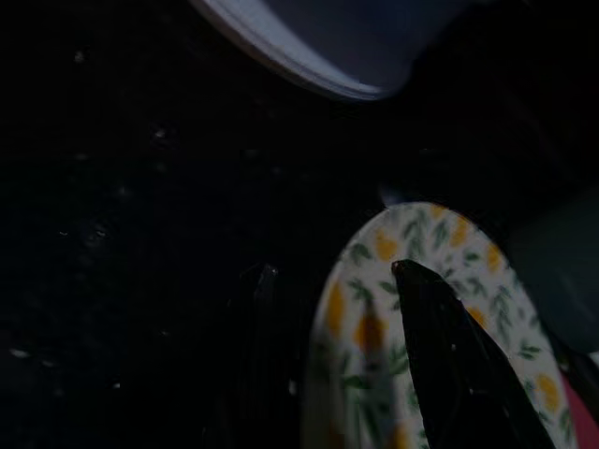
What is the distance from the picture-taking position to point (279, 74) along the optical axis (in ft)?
0.714

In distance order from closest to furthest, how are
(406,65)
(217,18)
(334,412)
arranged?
(334,412)
(217,18)
(406,65)

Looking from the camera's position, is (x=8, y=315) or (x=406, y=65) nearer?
(x=8, y=315)

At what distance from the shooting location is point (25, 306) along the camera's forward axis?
0.104 metres

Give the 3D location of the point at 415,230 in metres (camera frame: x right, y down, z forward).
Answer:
(0.054, 0.003, 0.180)

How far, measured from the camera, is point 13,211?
0.367 feet

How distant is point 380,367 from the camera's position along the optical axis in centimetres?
14.3

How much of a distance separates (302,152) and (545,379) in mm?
182

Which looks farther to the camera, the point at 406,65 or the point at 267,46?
the point at 406,65

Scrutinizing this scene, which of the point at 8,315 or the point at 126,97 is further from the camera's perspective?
the point at 126,97

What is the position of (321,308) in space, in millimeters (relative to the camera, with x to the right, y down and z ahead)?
(7, 28, 125)

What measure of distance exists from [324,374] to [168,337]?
0.052m

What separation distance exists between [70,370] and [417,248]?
0.147 metres

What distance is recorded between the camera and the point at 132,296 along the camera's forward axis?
0.121m

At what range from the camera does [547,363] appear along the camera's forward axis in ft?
0.690

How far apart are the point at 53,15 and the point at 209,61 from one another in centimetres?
6.6

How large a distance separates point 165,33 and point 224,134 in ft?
0.194

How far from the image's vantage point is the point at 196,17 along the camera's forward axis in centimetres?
19.8

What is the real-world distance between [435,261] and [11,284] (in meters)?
0.174

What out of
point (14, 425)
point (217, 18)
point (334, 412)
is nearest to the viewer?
point (14, 425)

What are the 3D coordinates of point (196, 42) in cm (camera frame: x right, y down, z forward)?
(-5.4, -9.2, 19.1)

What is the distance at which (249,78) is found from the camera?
0.203 m

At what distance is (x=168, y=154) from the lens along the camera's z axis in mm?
152
